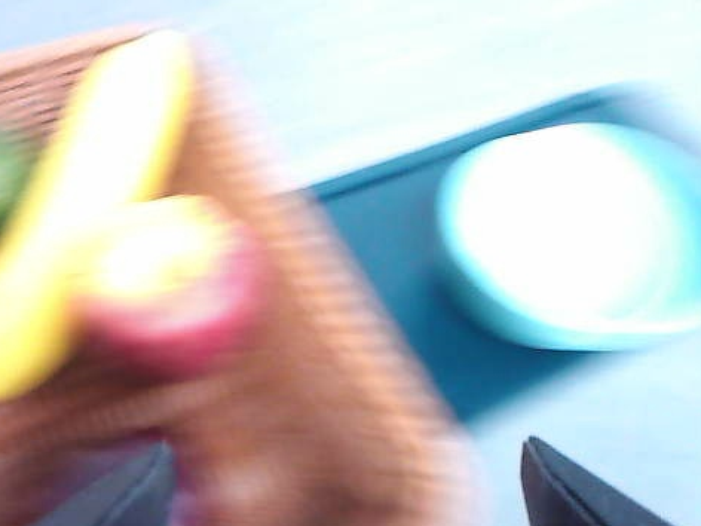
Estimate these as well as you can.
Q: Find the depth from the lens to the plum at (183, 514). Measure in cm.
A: It's roughly 23.2 cm from the lens.
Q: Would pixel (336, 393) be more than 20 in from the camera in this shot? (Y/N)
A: N
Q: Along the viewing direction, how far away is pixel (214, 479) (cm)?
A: Roughly 28.2 cm from the viewpoint.
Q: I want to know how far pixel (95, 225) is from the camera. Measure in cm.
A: Looks like 28.4 cm.
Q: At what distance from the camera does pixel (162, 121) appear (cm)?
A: Somewhere near 32.2 cm.
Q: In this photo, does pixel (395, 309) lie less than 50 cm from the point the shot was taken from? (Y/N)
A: Y
